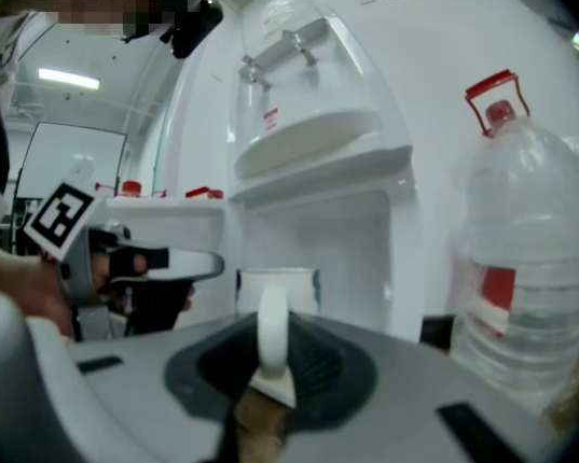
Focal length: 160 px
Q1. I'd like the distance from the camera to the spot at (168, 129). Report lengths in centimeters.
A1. Approx. 54.0 cm

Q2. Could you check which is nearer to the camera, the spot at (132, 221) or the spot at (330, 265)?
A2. The spot at (132, 221)

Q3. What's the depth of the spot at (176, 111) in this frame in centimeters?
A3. Approx. 56.0 cm

